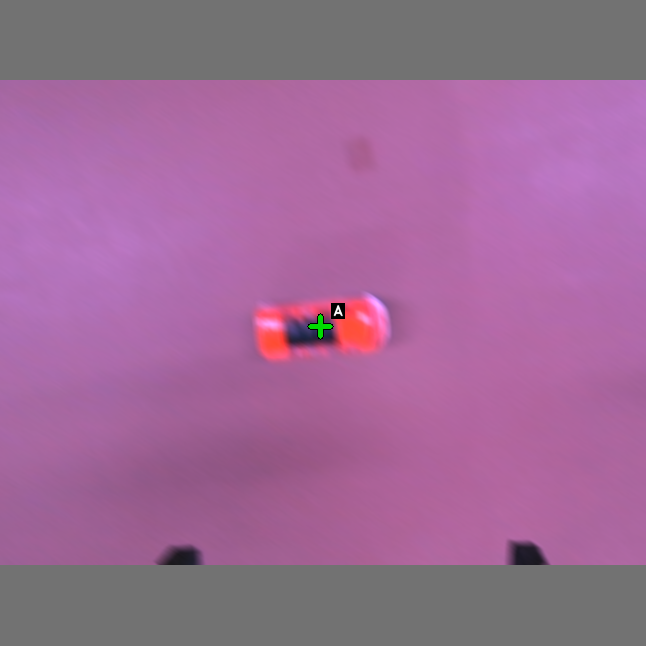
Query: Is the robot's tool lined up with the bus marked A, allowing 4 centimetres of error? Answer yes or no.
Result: No.
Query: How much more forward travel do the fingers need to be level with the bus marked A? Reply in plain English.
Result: Counting only the direction the gripper points, the bus marked A is ahead of the jaw tips by 33.9 centimetres.
